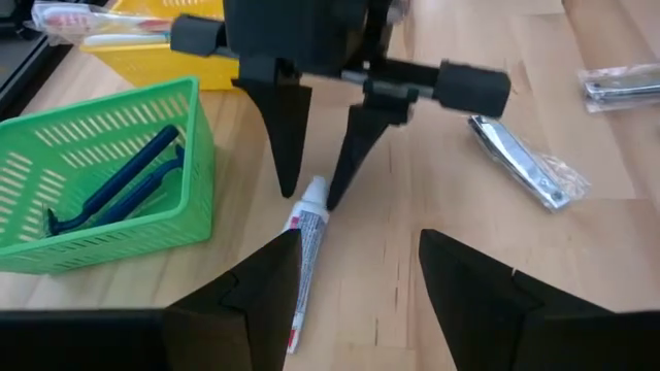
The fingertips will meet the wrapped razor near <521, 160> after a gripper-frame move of 11.0 centimetres right, 0.0 centimetres up and 10.9 centimetres forward.
